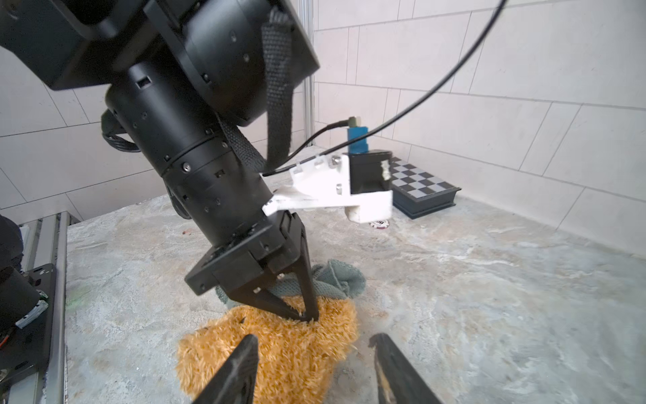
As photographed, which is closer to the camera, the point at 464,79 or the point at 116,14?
the point at 116,14

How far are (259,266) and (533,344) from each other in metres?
0.34

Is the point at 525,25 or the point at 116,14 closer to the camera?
the point at 116,14

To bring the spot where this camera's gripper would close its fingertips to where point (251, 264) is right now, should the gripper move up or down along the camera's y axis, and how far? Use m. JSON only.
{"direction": "up", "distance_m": 0.025}

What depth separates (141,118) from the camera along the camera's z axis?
129mm

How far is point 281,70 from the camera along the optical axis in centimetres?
10.9

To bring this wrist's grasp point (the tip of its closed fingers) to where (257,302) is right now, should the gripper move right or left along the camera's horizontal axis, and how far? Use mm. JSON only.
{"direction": "left", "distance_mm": 39}

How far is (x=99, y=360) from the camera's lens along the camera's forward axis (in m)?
0.27

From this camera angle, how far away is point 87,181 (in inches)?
21.06

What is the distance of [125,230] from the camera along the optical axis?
0.47m

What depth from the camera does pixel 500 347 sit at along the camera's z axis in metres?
0.27

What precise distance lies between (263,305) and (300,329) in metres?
0.04

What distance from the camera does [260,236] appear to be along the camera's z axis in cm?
12.7

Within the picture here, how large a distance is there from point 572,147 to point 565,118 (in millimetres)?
52

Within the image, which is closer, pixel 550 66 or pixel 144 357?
pixel 144 357

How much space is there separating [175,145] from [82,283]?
0.39 meters

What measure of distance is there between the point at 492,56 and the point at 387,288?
1.543 ft

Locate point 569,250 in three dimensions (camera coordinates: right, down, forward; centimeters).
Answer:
(44.1, 5.2, 38.7)

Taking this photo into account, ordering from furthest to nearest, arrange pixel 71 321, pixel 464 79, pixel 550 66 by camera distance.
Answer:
pixel 464 79
pixel 550 66
pixel 71 321

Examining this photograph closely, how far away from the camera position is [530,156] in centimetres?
45.2

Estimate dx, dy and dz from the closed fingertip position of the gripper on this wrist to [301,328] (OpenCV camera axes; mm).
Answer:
(-7, 36, 94)

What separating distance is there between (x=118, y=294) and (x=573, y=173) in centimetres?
79.7

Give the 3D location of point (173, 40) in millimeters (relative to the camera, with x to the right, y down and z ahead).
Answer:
(-66, -80, 110)

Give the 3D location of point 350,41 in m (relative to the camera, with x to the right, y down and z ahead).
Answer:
(0.111, -0.468, 0.647)

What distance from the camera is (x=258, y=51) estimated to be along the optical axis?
0.11 m

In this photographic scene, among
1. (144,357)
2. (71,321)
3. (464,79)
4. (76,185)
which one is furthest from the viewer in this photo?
(76,185)

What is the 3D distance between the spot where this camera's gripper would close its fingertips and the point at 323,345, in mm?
99
